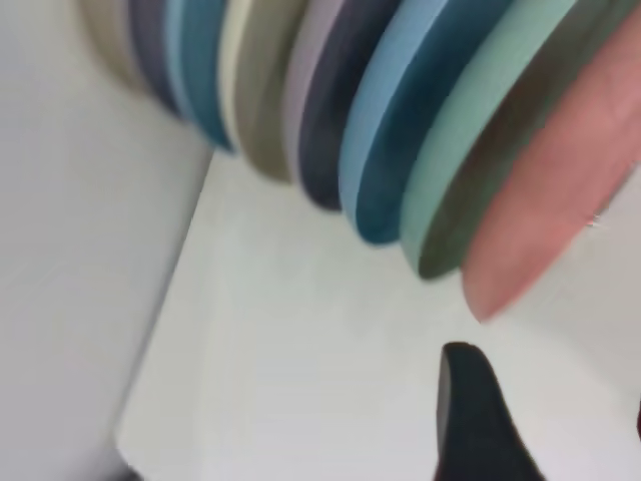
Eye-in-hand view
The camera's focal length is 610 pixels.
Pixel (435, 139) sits 25.2cm from the camera.
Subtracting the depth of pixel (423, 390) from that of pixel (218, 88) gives -17.7cm.
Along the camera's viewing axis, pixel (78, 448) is 64.2cm out.
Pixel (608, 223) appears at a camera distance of 41.3cm.
